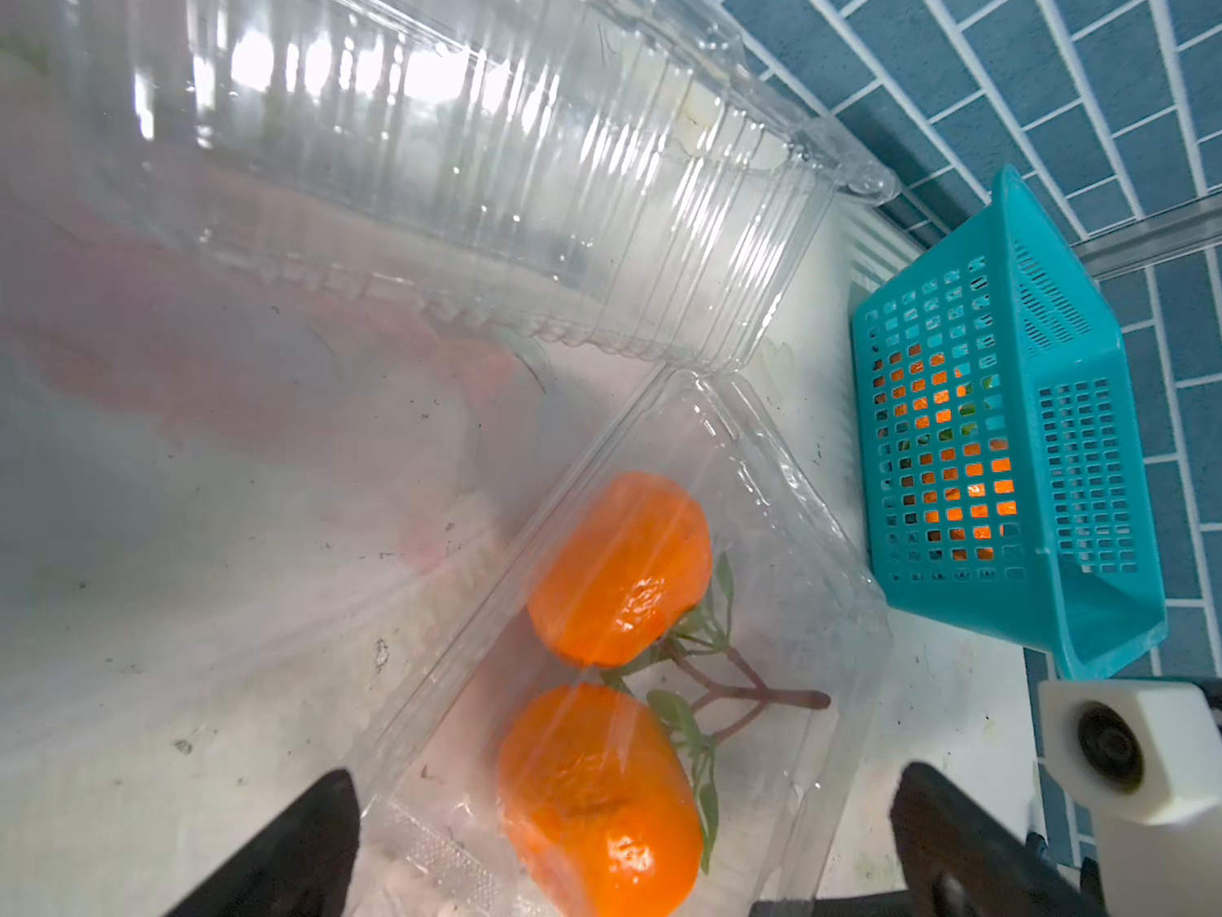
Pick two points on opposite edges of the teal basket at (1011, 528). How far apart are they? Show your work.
Real size ≈ 21.8 cm
Opposite edges: (962, 225), (1028, 645)
Apparent size = √((1028 - 962)² + (645 - 225)²) = 425 px
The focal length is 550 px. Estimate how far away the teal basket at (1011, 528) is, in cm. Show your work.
Depth = focal length · real size / apparent size = 550 · 21.8 / 425 = 28.2 cm
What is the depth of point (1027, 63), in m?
0.356
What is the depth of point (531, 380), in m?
0.209
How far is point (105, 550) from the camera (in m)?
0.127
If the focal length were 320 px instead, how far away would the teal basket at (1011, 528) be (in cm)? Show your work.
Depth = focal length · real size / apparent size = 320 · 21.8 / 425 = 16.4 cm
